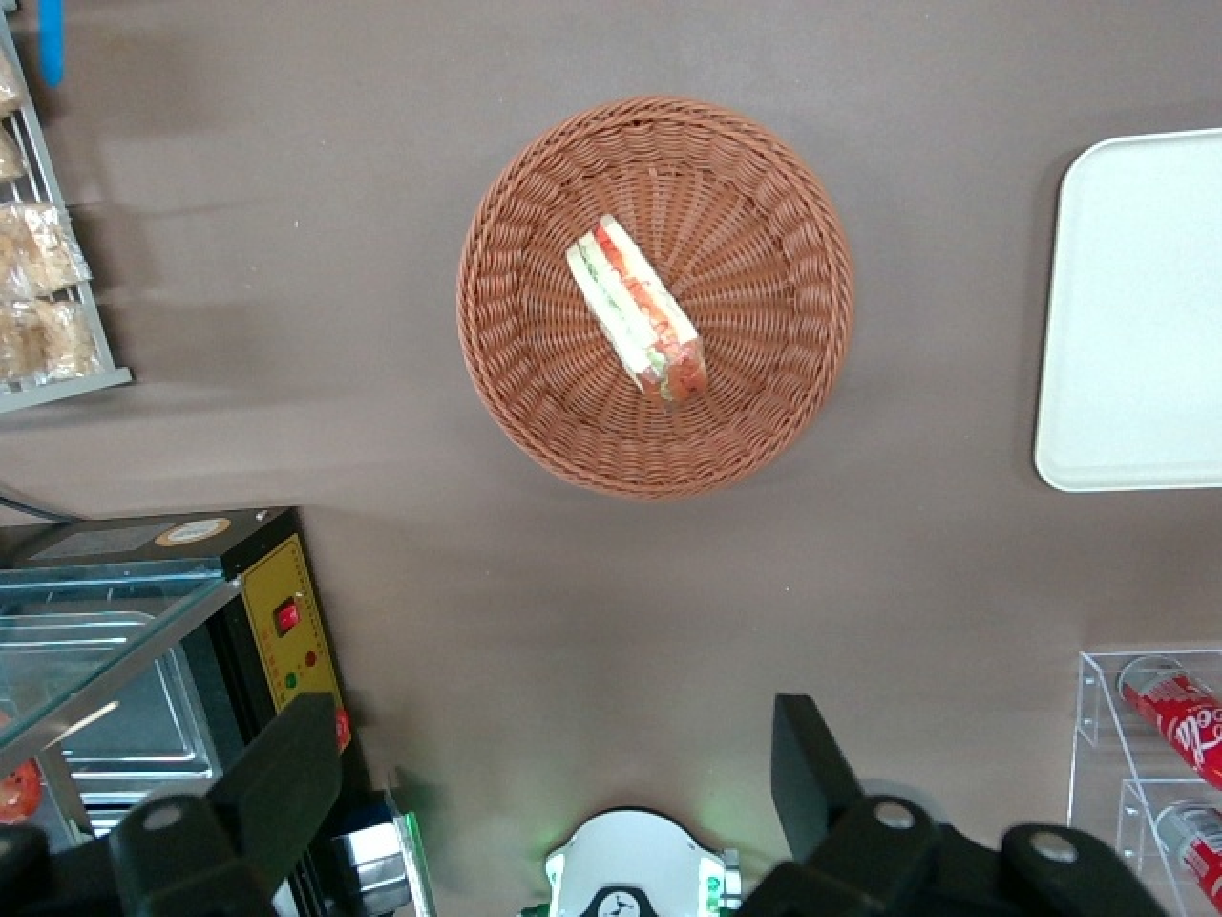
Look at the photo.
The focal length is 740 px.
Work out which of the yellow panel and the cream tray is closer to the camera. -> It looks like the cream tray is nearer.
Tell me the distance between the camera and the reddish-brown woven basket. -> Around 604 mm.
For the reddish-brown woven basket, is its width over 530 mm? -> no
